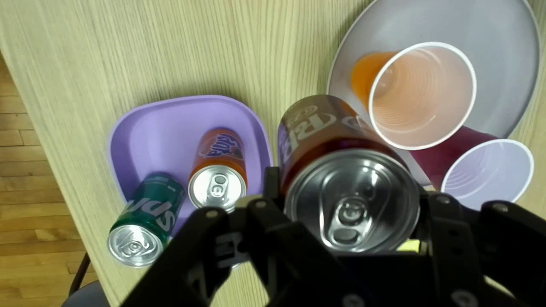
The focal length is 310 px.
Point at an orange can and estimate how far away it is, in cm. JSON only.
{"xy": [216, 188], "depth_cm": 29.4}
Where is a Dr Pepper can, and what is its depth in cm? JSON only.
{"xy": [349, 188], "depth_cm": 12.8}
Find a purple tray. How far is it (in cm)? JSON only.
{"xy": [158, 131], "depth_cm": 37.5}
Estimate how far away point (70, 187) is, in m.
0.400
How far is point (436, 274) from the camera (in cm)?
7.9
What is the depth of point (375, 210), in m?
0.130
